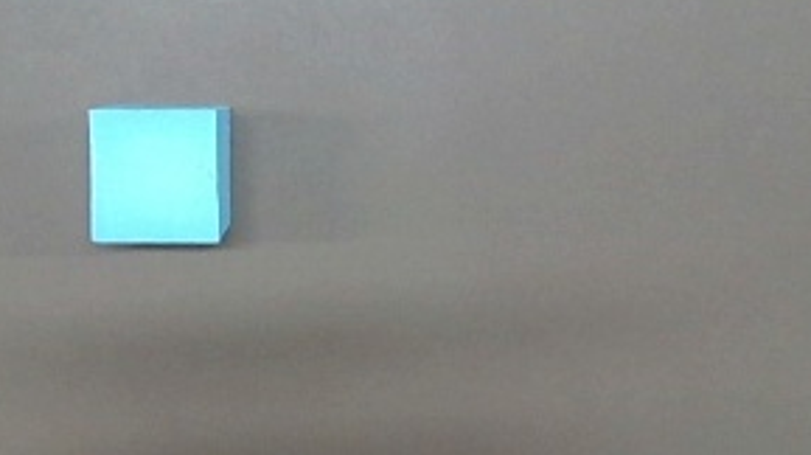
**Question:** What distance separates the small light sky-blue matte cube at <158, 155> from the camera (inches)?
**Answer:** 19.2 in

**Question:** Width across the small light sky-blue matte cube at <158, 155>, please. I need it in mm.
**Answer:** 62 mm

